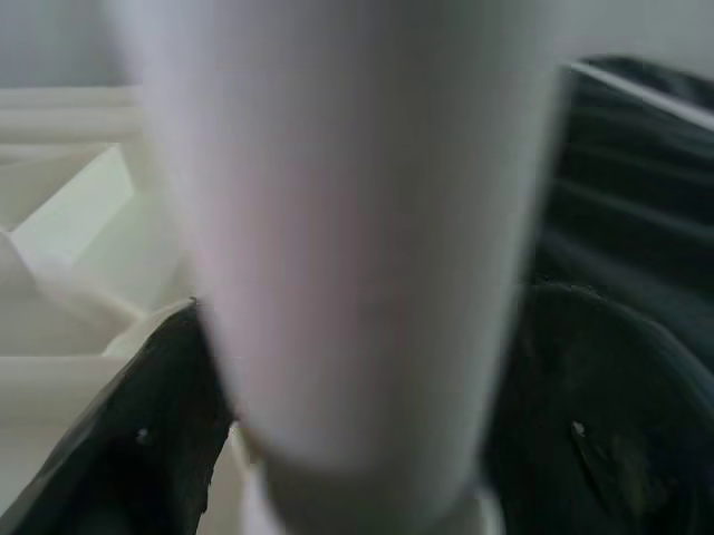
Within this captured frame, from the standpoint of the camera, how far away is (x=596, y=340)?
67mm

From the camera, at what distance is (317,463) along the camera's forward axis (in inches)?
2.38

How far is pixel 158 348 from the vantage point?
0.067 m

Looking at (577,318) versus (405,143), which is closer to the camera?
(405,143)

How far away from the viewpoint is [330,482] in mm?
61

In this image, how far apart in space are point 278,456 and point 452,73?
0.054 m

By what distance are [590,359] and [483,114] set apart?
0.041m

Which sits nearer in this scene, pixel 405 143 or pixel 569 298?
pixel 405 143

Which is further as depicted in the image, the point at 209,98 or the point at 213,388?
the point at 213,388

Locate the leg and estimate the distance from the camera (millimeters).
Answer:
(357, 222), 49 millimeters

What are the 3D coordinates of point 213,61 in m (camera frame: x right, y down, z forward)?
(-0.013, -0.019, 0.043)

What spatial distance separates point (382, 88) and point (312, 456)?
4.7 cm

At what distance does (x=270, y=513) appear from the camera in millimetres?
71

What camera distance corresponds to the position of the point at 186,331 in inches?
2.69

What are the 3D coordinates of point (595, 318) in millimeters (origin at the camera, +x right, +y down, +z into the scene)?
(35, 8, 67)

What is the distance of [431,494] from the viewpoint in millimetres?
63

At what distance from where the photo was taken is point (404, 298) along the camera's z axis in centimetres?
5.7
